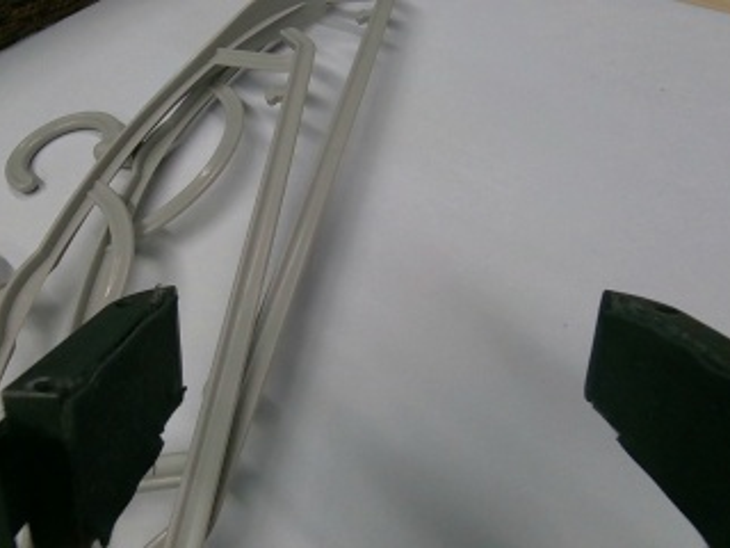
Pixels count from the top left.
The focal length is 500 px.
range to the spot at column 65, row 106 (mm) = 287
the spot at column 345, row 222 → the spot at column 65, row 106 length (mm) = 200
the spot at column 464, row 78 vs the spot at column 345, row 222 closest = spot at column 345, row 222
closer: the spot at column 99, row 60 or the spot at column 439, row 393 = spot at column 439, row 393
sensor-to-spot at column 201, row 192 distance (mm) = 227
